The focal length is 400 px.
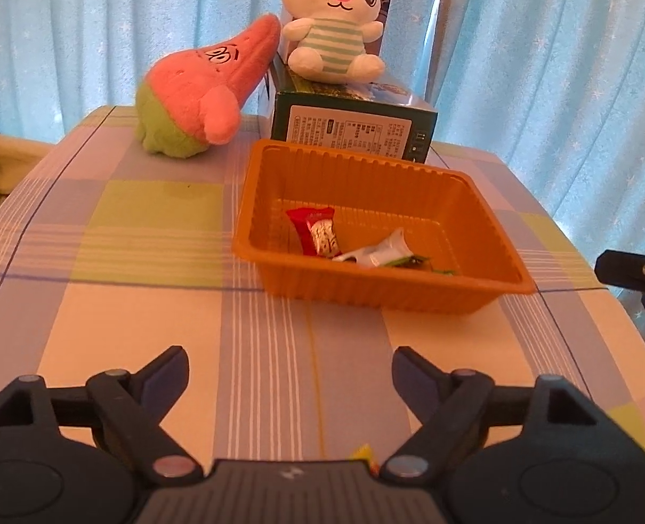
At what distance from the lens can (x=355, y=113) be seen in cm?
44.2

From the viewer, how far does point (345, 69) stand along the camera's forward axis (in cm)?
42.7

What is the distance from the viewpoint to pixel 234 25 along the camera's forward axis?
0.703 m

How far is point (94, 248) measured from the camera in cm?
34.8

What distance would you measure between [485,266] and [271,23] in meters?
0.414

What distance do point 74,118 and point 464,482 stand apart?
1.143 m

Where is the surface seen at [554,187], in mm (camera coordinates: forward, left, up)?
(788, -532, 165)

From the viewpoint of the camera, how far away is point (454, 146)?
2.368 ft

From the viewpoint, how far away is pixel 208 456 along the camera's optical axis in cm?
23.6

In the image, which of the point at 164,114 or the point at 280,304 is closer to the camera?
the point at 280,304

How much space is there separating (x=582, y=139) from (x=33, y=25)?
1.355 meters

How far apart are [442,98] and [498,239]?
19.59 inches

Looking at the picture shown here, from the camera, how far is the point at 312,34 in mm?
401

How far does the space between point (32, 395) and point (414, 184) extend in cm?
45.4

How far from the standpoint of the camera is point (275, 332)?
32.7cm

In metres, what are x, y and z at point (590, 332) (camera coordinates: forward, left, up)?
(0.397, -0.326, -0.085)

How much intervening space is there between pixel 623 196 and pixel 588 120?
0.252 metres

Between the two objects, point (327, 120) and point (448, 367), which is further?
point (327, 120)

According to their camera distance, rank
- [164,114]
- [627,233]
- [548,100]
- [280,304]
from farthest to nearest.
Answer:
[627,233] > [548,100] > [164,114] > [280,304]

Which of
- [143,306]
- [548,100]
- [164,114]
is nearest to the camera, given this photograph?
[143,306]

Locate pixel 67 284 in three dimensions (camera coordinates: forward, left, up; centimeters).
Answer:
(30.9, 23.0, -2.2)

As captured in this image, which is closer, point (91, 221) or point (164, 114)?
point (91, 221)

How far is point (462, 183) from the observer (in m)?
0.462
